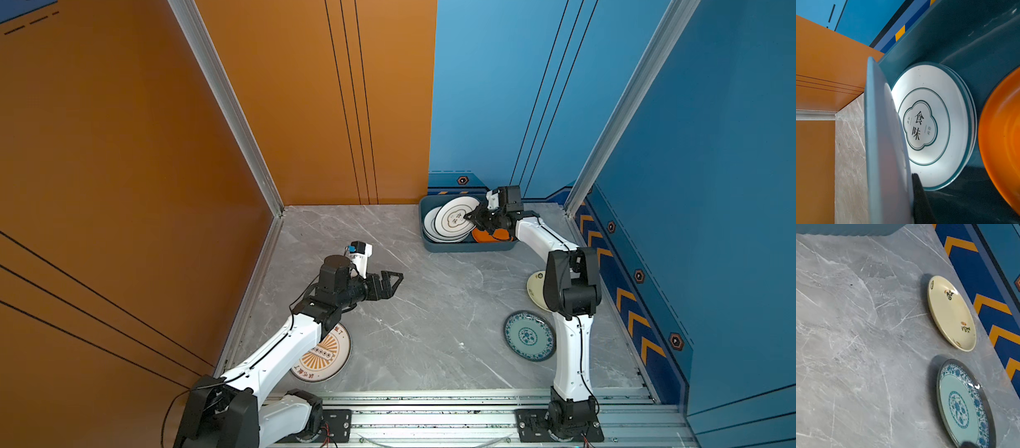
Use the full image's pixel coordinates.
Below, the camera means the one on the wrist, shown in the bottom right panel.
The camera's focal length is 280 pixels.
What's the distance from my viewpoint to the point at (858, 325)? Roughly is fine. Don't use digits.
Thirty-nine centimetres.
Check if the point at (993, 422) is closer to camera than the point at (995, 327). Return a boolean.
True
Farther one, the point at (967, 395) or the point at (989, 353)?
The point at (989, 353).
